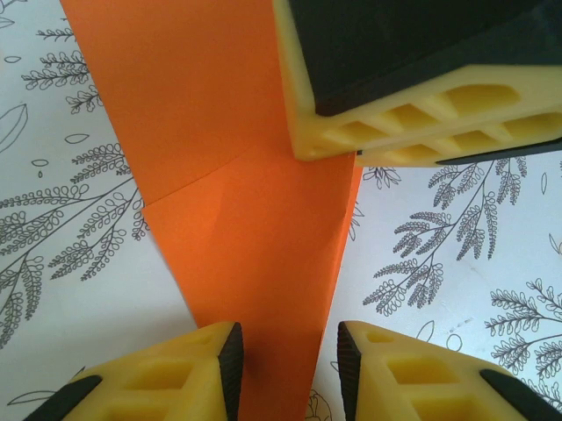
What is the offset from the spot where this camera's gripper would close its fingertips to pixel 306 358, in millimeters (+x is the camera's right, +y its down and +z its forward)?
(5, 9, 8)

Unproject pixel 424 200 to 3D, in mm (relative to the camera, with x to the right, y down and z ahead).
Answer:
(54, -4, 132)

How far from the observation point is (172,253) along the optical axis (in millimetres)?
106

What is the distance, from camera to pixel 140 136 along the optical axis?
0.116m

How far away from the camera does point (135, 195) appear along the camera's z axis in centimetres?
11.0

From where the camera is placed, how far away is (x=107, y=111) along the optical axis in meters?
0.116

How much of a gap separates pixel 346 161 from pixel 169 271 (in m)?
0.062

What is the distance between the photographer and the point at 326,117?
6.1 cm

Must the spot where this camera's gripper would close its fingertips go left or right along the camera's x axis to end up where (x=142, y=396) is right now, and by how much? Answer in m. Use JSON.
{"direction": "left", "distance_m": 0.026}

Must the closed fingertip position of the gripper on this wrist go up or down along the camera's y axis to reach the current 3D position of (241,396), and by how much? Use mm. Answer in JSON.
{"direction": "down", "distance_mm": 20}

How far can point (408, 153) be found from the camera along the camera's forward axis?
84mm

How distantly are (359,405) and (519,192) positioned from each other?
12.1 cm

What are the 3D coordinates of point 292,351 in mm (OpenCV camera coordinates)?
(3, 42, 102)

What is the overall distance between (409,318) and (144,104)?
0.118 m

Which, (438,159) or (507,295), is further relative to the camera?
(507,295)

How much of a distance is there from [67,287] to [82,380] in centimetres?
4.5

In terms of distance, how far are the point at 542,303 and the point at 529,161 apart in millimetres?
62

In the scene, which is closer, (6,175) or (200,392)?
(200,392)

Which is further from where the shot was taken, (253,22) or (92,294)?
(253,22)

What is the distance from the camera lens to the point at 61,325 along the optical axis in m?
0.094

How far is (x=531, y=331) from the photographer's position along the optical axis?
0.124 meters

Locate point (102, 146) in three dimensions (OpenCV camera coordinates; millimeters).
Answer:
(-60, -21, 112)

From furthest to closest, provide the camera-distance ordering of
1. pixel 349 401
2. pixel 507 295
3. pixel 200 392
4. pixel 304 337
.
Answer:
pixel 507 295 → pixel 304 337 → pixel 349 401 → pixel 200 392

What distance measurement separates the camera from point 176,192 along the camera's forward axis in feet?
0.366

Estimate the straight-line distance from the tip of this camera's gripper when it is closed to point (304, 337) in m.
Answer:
0.010

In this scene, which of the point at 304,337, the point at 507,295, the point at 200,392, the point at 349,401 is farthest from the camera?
the point at 507,295

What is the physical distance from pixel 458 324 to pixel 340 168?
72 millimetres
